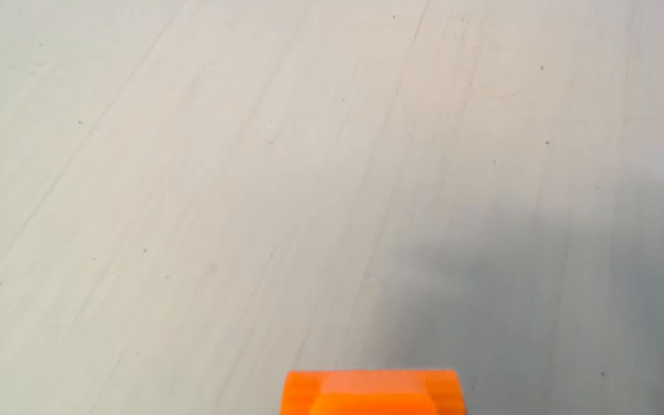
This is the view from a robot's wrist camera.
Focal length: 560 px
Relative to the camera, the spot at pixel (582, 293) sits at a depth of 0.126 metres.
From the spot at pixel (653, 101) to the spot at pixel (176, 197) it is 0.133 metres.
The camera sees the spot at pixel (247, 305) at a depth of 0.130 metres.
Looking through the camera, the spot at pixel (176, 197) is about 0.145 metres away.
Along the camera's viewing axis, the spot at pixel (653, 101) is 0.151 metres out.
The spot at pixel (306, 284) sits 0.131 metres from the camera.
